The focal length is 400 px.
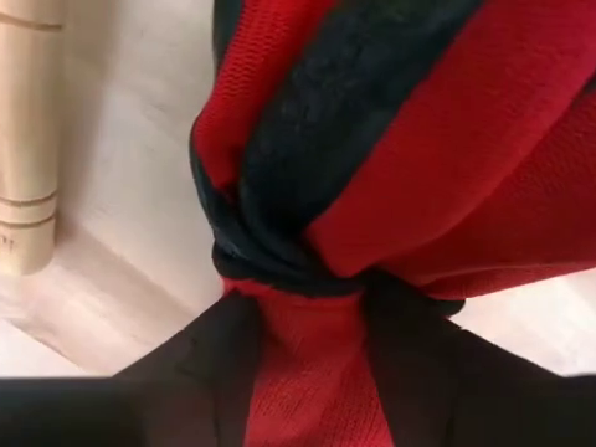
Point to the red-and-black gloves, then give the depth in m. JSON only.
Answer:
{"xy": [404, 137], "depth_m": 0.079}

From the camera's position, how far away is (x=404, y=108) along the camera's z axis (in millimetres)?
77

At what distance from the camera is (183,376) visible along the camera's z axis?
5.7 cm

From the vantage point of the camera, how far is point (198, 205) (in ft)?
0.330

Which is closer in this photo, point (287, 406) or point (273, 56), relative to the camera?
point (273, 56)

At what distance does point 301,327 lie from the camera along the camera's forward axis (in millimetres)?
97

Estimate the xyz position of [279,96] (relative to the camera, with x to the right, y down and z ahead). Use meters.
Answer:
(-0.004, -0.025, 0.079)

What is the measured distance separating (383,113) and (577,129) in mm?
37

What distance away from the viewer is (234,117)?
0.081 metres

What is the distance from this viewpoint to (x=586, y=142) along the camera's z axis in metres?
0.080

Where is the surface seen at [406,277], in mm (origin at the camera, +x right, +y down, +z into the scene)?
(26, 13, 100)

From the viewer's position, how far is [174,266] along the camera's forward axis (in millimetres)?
108

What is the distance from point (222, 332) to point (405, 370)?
3.7cm

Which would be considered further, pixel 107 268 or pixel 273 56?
pixel 107 268

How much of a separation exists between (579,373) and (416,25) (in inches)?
4.51

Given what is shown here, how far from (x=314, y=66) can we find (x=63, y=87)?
57 millimetres

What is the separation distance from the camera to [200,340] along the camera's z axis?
68 millimetres
